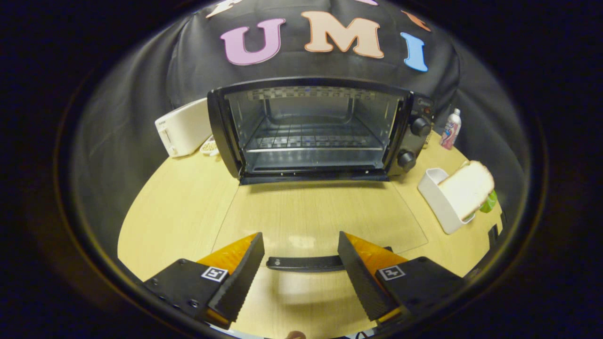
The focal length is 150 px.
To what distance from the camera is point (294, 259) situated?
144 millimetres

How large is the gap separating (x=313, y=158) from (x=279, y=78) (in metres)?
0.16

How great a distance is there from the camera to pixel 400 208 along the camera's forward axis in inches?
8.82

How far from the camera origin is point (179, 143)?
328mm

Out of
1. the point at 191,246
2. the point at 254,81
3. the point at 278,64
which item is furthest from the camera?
the point at 278,64

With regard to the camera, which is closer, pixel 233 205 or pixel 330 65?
pixel 233 205

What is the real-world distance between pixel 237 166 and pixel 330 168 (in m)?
0.16

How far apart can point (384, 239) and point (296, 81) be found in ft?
0.88

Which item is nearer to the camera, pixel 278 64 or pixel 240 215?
pixel 240 215

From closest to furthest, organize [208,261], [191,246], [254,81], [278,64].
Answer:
[208,261] → [254,81] → [191,246] → [278,64]

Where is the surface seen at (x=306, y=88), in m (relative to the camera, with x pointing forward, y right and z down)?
(0.162, 0.002, -0.123)

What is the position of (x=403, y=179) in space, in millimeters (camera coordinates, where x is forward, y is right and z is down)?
(278, 207, 8)

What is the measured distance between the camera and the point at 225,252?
0.310ft

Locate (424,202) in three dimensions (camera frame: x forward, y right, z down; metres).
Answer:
(0.229, 0.231, 0.060)

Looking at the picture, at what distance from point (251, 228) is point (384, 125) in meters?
0.29

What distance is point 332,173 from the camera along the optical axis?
0.837 ft

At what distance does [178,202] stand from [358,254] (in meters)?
0.33

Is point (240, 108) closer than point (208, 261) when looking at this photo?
No

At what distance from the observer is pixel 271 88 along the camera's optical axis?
6.12 inches

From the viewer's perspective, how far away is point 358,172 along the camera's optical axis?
0.834 feet

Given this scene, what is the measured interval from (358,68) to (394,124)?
1.747 ft

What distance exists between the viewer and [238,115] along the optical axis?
0.20 meters

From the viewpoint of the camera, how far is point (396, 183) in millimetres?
267
